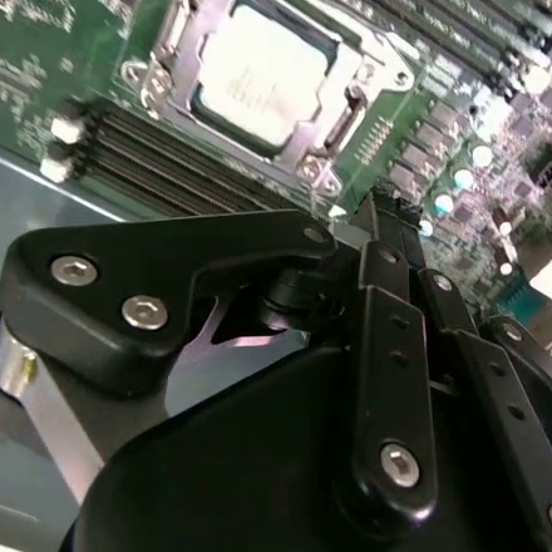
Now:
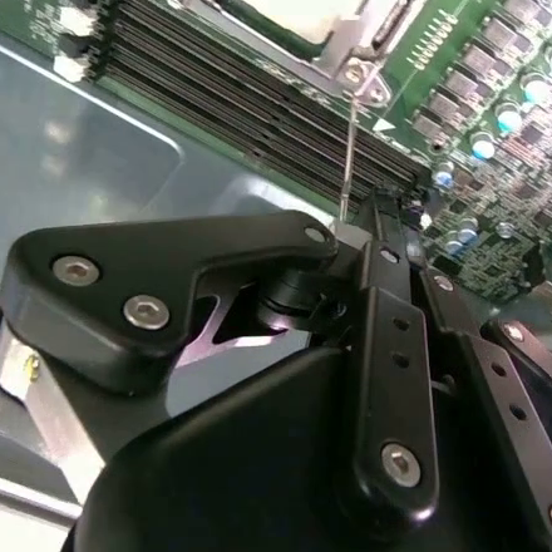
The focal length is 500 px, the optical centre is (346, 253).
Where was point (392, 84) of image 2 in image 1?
[342, 177]
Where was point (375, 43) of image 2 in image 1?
[327, 144]
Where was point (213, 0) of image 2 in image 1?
[188, 112]
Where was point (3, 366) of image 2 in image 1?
on the gripper
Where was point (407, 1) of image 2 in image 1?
[352, 111]
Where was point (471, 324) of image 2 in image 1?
on the gripper
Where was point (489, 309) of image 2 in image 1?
hidden
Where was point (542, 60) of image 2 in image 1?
[465, 154]
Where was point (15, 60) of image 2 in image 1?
[1, 164]
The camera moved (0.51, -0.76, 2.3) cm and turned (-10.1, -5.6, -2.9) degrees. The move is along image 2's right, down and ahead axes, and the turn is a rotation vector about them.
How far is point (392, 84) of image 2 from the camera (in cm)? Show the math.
In image 1: (342, 177)
Lens distortion: small
Without the rotation = (342, 177) rotated by (10.1, 5.6, 2.9) degrees = (398, 84)
Disparity in x = 398 - 392 = 6 px, too small to triangulate
Depth ≈ 18.9 cm
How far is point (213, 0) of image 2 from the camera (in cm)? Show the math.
In image 1: (188, 112)
Lens distortion: small
Without the rotation = (188, 112) rotated by (10.1, 5.6, 2.9) degrees = (241, 9)
Disparity in x = 241 - 213 = 28 px
Pixels from centre = 241 - 346 = -105 px
Depth = (focal length × move right - pixels from centre × move ahead) / disparity = (500 × 0.51 - (-105) × 2.3) / 28 = (255 - (-241.5)) / 28 = 496.5 / 28 = 17.7 cm
